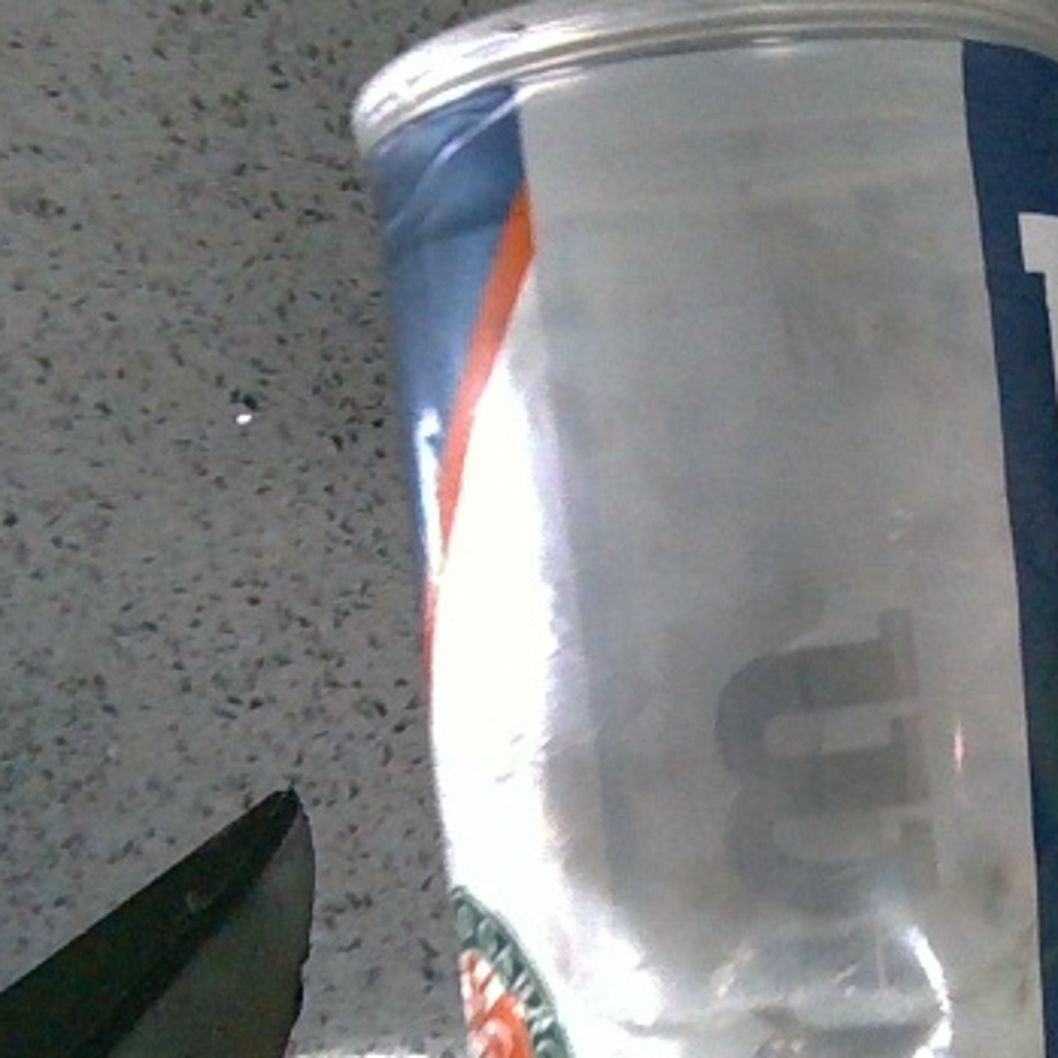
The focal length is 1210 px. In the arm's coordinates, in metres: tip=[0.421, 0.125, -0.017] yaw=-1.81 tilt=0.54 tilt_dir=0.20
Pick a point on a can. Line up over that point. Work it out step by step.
Can: at (738, 244)
Going straight down, the gripper lands at: (796, 834)
Gap right in the image ≈ -0.006 m
Gap up in the image ≈ 0.048 m
Image right, in the arm's axes = (cos(yaw), sin(yaw)) = (cos(-1.81), sin(-1.81)) = (-0.237, -0.972)
Image up, in the arm's axes = (-sin(yaw), cos(yaw)) = (0.972, -0.237)
Move = gap right * image right + gap up * image up = -0.006 * (-0.237, -0.972) + 0.048 * (0.972, -0.237) = (0.048, -0.006) m
Target = tip + move = (0.421, 0.125) + (0.048, -0.006) = (0.469, 0.119) m
Distance to move = sqrt(0.048^2 + (-0.006)^2) = 0.048 m
Already lined up (within 0.02 m)? 0.048 >= 0.02, so no
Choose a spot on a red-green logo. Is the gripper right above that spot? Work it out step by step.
Red-green logo: at (522, 1050)
Going straight down, the gripper lands at: (796, 834)
Gap right in the image ≈ -0.027 m
Gap up in the image ≈ -0.024 m
Image right, in the arm's axes = (cos(yaw), sin(yaw)) = (cos(-1.81), sin(-1.81)) = (-0.237, -0.972)
Image up, in the arm's axes = (-sin(yaw), cos(yaw)) = (0.972, -0.237)
Move = gap right * image right + gap up * image up = -0.027 * (-0.237, -0.972) + (-0.024) * (0.972, -0.237) = (-0.017, 0.032) m
Target = tip + move = (0.421, 0.125) + (-0.017, 0.032) = (0.404, 0.157) m
Distance to move = sqrt((-0.017)^2 + 0.032^2) = 0.036 m
Lined up (within 0.02 m)? 0.036 >= 0.02, so no
